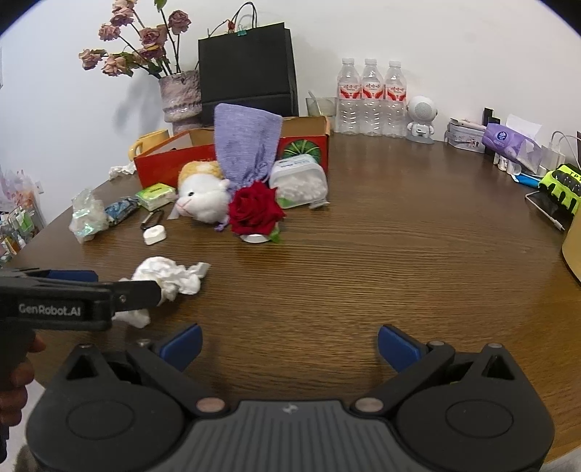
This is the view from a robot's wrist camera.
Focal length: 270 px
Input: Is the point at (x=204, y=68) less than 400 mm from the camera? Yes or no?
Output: no
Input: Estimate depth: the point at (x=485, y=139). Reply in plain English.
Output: The point at (x=485, y=139) has a depth from the camera of 494 mm.
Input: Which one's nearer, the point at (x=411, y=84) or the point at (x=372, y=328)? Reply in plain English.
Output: From the camera's viewpoint, the closer of the point at (x=411, y=84) and the point at (x=372, y=328) is the point at (x=372, y=328).
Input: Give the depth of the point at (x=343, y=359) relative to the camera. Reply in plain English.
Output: The depth of the point at (x=343, y=359) is 161 mm.
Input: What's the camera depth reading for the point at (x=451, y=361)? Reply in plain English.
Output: The estimated depth of the point at (x=451, y=361) from the camera is 75 mm.
